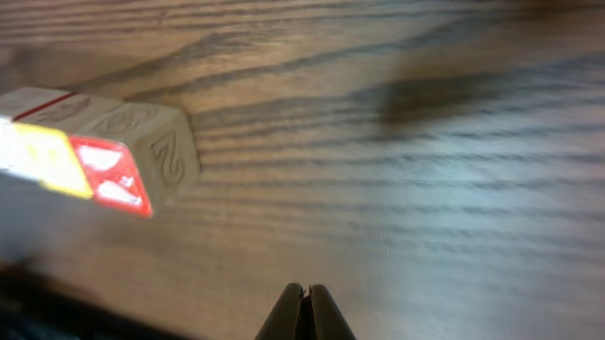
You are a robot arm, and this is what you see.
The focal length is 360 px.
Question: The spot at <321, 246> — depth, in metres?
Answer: 0.149 metres

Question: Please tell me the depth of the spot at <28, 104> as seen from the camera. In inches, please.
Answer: 5.9 inches

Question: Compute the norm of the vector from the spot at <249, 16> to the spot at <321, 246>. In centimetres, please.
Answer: 9.1 centimetres

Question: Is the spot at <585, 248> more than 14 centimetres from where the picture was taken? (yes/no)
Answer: no

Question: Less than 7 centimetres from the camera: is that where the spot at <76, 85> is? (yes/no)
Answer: no

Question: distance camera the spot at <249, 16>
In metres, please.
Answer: 0.108 metres

